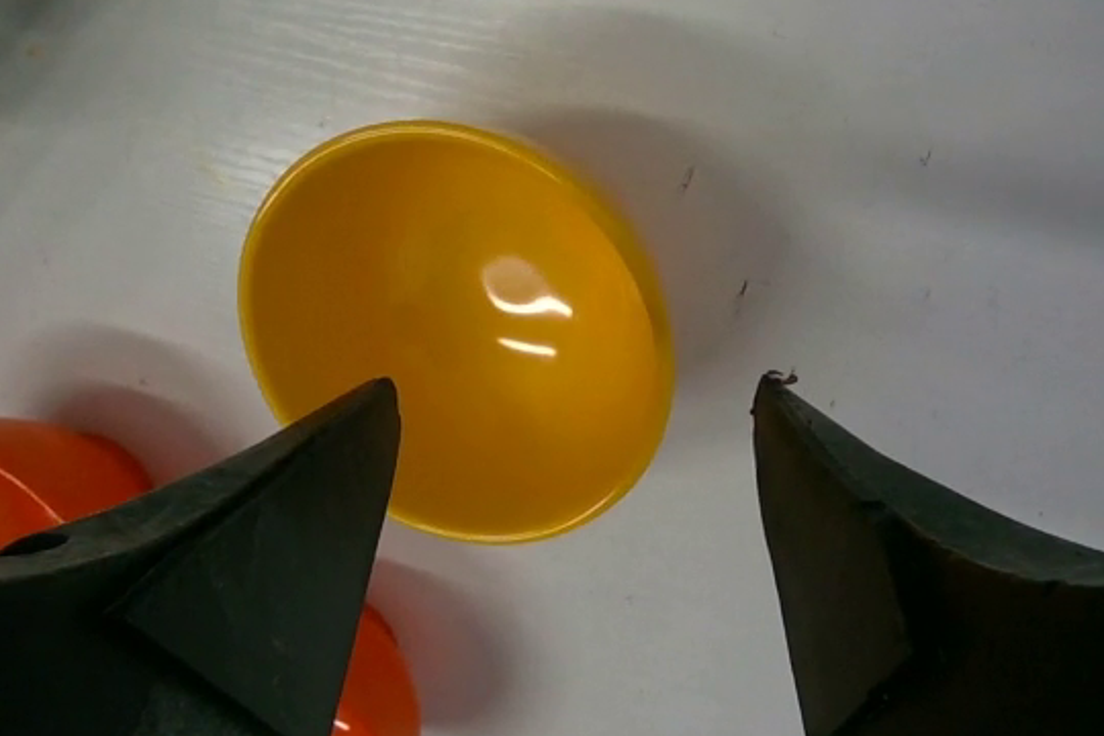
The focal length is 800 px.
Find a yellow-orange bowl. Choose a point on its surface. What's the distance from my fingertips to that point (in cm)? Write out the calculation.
Where the fingertips would meet: pixel (572, 401), depth ≈ 14.9 cm
Yellow-orange bowl: pixel (456, 330), depth ≈ 23.5 cm
Ahead = object depth − fingertip depth = 23.5 − 14.9 = 8.6 cm
Right of the fingertips ≈ -3.7 cm
Down from the fingertips ≈ -1.0 cm
Distance = √(ahead² + right² + down²) = √(8.6² + (-3.7)² + (-1.0)²) = 9.4 cm
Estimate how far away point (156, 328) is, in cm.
28.5
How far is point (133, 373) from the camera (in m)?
0.30
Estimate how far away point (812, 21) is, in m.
0.20
